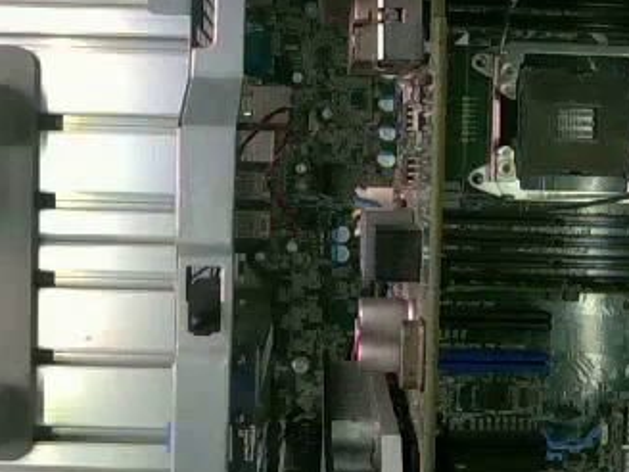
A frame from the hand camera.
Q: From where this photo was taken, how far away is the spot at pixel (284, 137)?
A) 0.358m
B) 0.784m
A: A
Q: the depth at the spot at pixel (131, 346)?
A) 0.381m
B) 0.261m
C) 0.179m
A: A
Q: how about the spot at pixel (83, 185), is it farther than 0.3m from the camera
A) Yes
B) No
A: A
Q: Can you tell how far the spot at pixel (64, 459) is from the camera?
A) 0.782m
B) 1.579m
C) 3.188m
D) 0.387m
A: D
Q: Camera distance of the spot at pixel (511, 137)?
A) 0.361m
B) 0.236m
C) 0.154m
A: A
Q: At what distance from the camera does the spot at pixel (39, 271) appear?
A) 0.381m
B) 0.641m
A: A
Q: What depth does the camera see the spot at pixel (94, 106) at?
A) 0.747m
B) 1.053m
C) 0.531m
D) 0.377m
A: D
